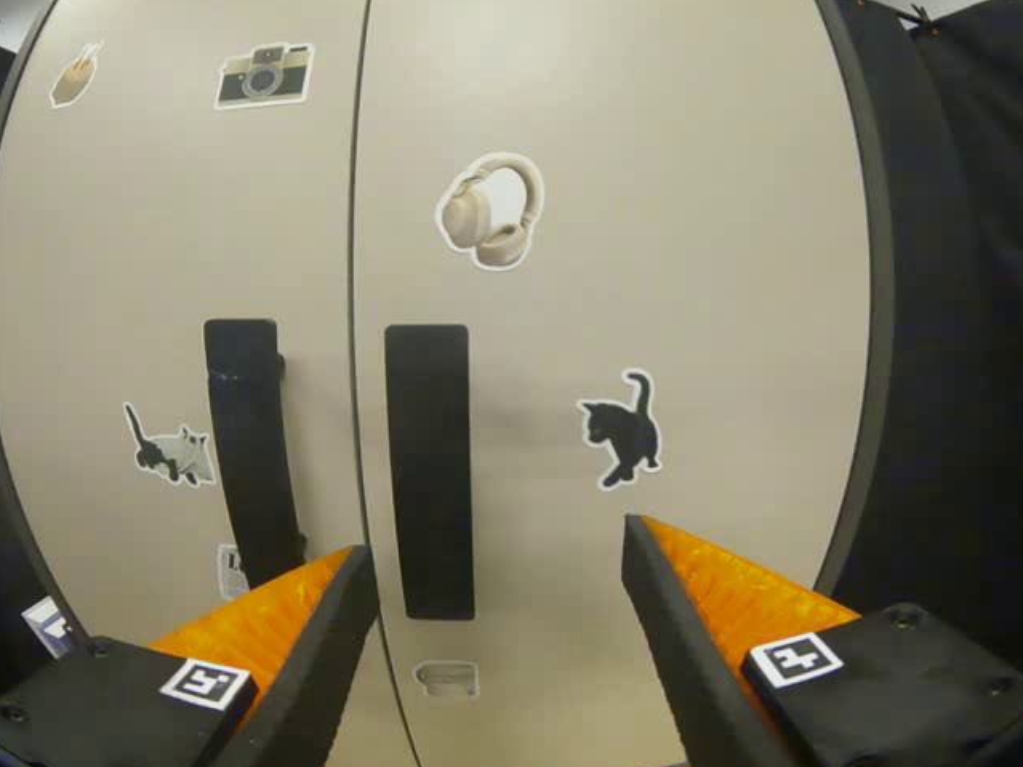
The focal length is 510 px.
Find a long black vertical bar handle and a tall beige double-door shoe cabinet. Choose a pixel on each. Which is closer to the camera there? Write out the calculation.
Long black vertical bar handle: at (431, 469), depth ≈ 18.7 cm
Tall beige double-door shoe cabinet: at (449, 265), depth ≈ 21.9 cm
Depths: 18.7 < 21.9
Closer: long black vertical bar handle
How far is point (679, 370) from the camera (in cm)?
22.2
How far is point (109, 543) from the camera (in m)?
0.23
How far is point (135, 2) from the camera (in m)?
0.20
